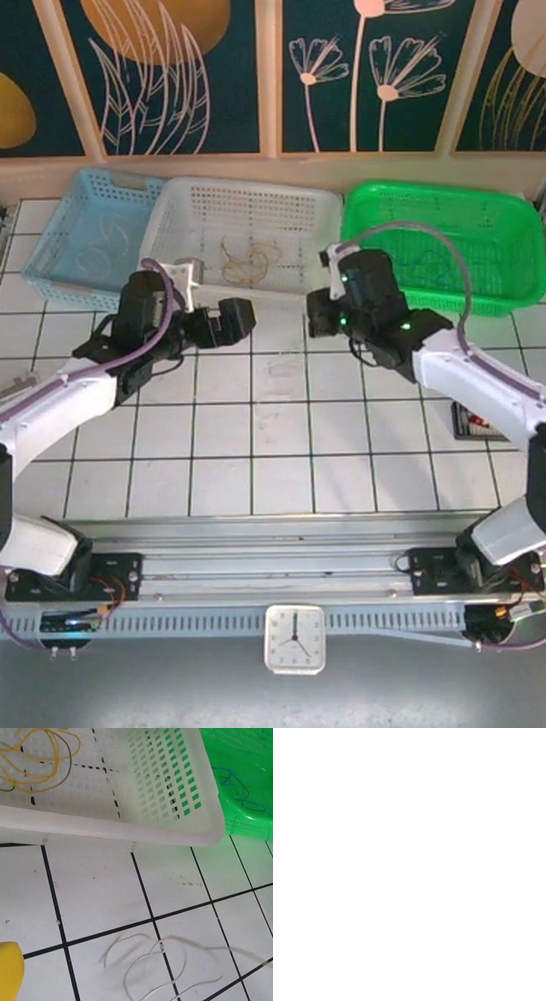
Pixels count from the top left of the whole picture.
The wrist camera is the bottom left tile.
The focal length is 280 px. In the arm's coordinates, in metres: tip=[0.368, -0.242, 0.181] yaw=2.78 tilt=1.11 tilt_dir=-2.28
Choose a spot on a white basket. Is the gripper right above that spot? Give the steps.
White basket: pixel (169, 780)
Spot straight below the gripper: (34, 991)
Error right in the image: about 0.085 m
Error up in the image: about 0.219 m
Image right, in the arm's axes = (cos(yaw), sin(yaw)) = (cos(2.78), sin(2.78)) = (-0.935, 0.354)
Image up, in the arm's axes = (-sin(yaw), cos(yaw)) = (-0.354, -0.935)
Move = error right * image right + error up * image up = 0.085 * (-0.935, 0.354) + 0.219 * (-0.354, -0.935) = (-0.157, -0.175) m
New position = tip + move = (0.368, -0.242) + (-0.157, -0.175) = (0.211, -0.417) m
Length of the move = sqrt((-0.157)^2 + (-0.175)^2) = 0.235 m
Lined up (within 0.02 m)? 0.235 >= 0.02, so no
